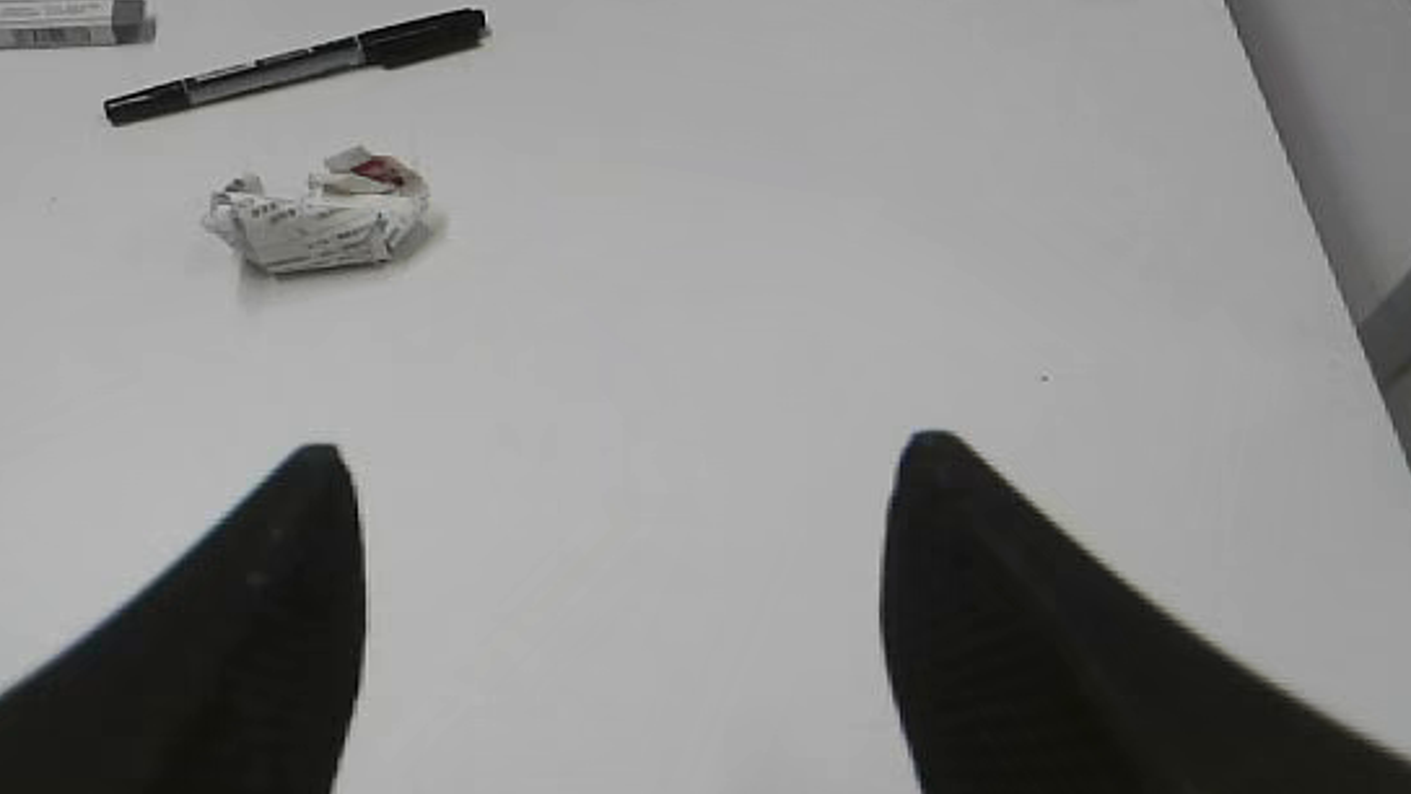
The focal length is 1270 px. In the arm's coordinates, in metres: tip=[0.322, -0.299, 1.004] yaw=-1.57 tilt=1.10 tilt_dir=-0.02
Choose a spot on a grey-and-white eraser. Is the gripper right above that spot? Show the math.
Grey-and-white eraser: pixel (27, 22)
Spot straight below the gripper: below the image
Error right in the image: about -0.199 m
Error up in the image: about 0.303 m
Image right, in the arm's axes = (cos(yaw), sin(yaw)) = (cos(-1.57), sin(-1.57)) = (0.001, -1.000)
Image up, in the arm's axes = (-sin(yaw), cos(yaw)) = (1.000, 0.001)
Move = error right * image right + error up * image up = -0.199 * (0.001, -1.000) + 0.303 * (1.000, 0.001) = (0.303, 0.199) m
New position = tip + move = (0.322, -0.299) + (0.303, 0.199) = (0.625, -0.100) m
Distance to move = sqrt(0.303^2 + 0.199^2) = 0.363 m
Lined up (within 0.02 m)? 0.363 >= 0.02, so no
